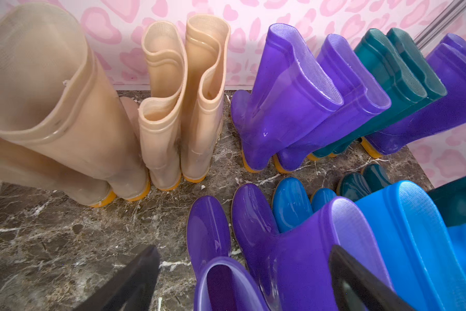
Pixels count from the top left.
Tell me whether the purple rain boot seen at (294, 97) is left or right of the end effector.
(A) left
(B) right
(B) right
How far should I advance the hand so its fingertips are level with the purple rain boot seen at (294, 97)?
(A) 26.9 centimetres
(B) 54.9 centimetres
(C) 38.4 centimetres
(D) 18.8 centimetres
(D) 18.8 centimetres
I want to point straight at the purple rain boot seen at (294, 97). In my camera view, up or down?
(A) down
(B) up
(B) up
